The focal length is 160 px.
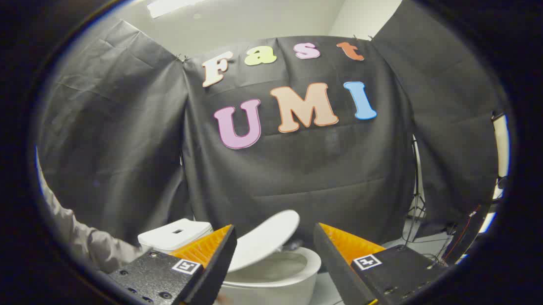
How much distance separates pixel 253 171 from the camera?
83.7 cm

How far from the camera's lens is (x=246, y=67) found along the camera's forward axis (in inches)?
37.27

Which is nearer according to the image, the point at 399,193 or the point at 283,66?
the point at 399,193

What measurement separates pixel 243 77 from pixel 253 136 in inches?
18.98

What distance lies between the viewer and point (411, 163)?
71.7 centimetres

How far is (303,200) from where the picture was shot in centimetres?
78.1

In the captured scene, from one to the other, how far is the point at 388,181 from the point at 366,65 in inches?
36.99

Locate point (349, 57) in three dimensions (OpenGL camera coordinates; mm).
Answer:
(569, 816, -861)

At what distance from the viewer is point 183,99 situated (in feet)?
3.156

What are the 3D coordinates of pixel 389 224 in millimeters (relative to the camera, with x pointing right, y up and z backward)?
(744, -519, -688)

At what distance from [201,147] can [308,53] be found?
1.038 meters

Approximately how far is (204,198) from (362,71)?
141.0cm

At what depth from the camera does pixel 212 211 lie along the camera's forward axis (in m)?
0.840

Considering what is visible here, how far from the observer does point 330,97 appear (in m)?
0.834

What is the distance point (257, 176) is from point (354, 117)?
665 millimetres

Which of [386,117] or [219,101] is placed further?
[219,101]

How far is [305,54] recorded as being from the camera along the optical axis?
90.1cm

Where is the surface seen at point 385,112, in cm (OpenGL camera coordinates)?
(69.8, 29.1, -76.4)

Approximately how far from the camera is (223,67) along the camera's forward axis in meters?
0.987

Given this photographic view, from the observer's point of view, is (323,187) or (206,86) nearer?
(323,187)

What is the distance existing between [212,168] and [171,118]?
1.511ft
